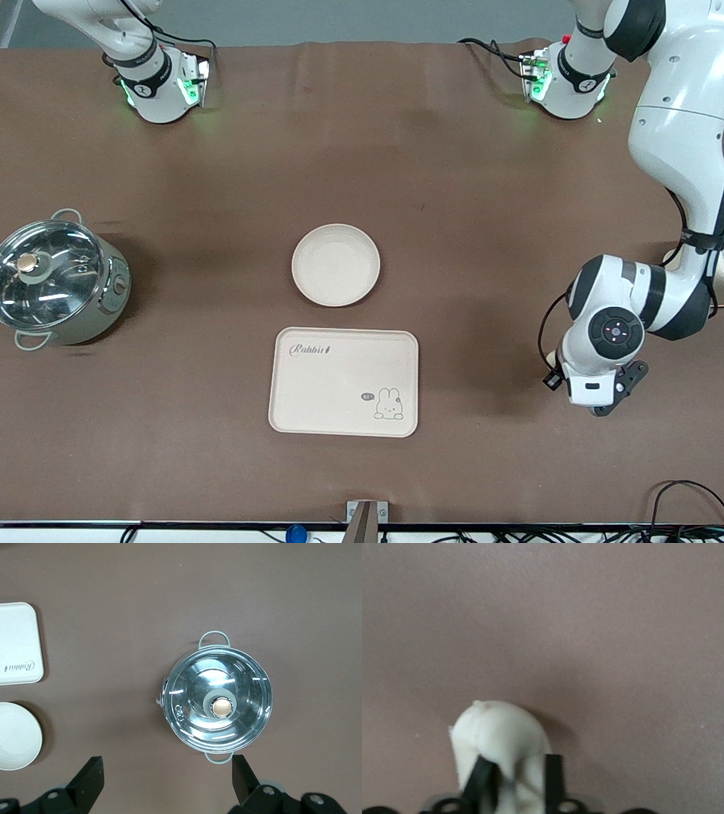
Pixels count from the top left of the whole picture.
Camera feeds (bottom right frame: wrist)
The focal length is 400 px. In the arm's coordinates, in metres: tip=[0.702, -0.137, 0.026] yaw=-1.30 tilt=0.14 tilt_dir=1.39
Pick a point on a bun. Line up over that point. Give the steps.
Bun: pixel (501, 746)
Where the gripper would land: (517, 793)
Gap right in the picture ≈ -0.004 m
Gap up in the picture ≈ 0.024 m
Picture right, in the arm's axes = (cos(yaw), sin(yaw)) = (cos(-1.30), sin(-1.30)) = (0.267, -0.964)
Picture up, in the arm's axes = (-sin(yaw), cos(yaw)) = (0.964, 0.267)
Move = gap right × picture right + gap up × picture up = -0.004 × (0.267, -0.964) + 0.024 × (0.964, 0.267) = (0.022, 0.010) m
New position = tip + move = (0.702, -0.137) + (0.022, 0.010) = (0.724, -0.127) m
Distance to move = √(0.022² + 0.010²) = 0.024 m
Lined up before moving (within 0.02 m)? 0.024 ≥ 0.02, so no
